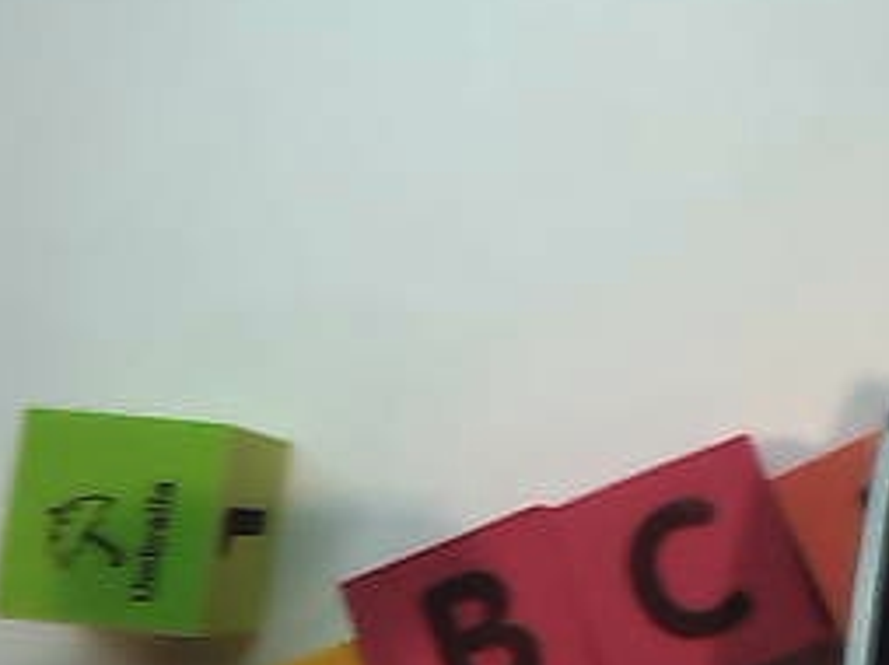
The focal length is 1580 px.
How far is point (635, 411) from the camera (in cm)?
42.0
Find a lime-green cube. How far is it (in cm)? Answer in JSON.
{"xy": [141, 519], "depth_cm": 37.7}
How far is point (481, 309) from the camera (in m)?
0.43
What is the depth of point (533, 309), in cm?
42.9
